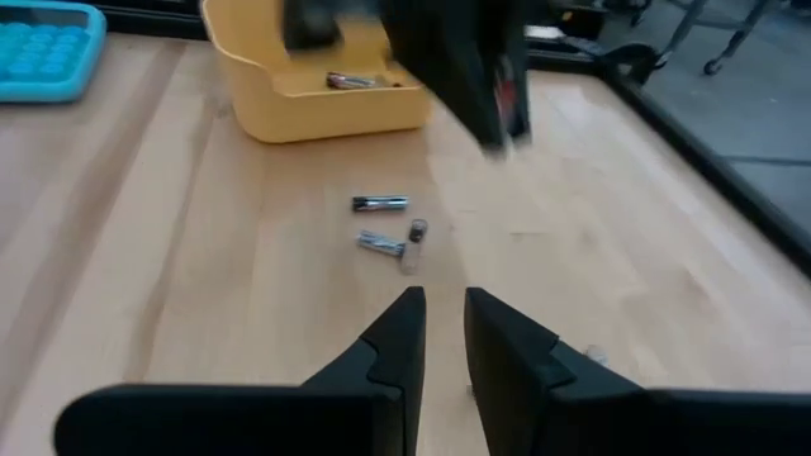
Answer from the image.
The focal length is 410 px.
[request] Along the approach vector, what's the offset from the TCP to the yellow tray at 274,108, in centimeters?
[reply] approx. 23 cm
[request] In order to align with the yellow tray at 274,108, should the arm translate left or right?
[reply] left
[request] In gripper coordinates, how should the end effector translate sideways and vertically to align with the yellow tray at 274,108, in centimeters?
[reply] left by 11 cm / up by 3 cm
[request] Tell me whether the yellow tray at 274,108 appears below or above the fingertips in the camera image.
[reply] above
